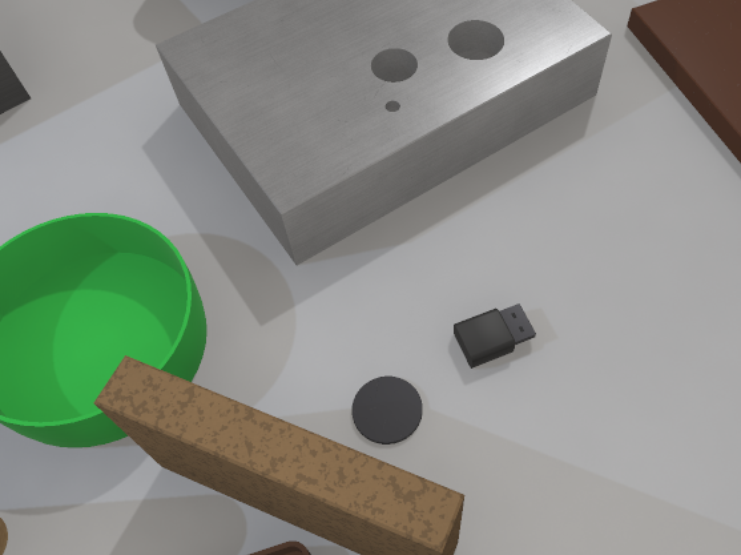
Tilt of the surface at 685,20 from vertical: 90 degrees
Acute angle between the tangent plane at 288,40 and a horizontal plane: 0 degrees
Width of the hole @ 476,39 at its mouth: 0.9 inches
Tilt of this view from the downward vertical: 31 degrees
